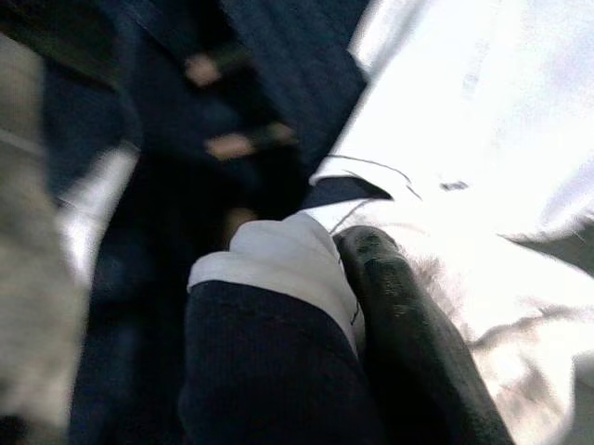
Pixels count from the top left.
The camera is separated from point (421, 312) by 2.4 in.
The scene depth at point (382, 313) is 2.5 in.
Point (271, 227) sits 2.9 in from the camera.
Relative to the camera, point (360, 333) sits at a depth of 2.5 in.
